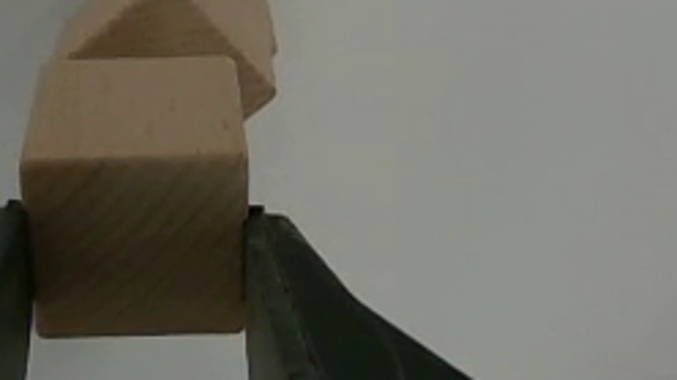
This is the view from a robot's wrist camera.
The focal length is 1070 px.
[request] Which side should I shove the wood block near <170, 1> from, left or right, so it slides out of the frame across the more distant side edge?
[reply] Left.
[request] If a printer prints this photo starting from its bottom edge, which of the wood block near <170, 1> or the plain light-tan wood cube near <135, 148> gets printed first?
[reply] The plain light-tan wood cube.
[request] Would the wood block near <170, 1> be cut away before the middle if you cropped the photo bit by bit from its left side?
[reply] Yes.
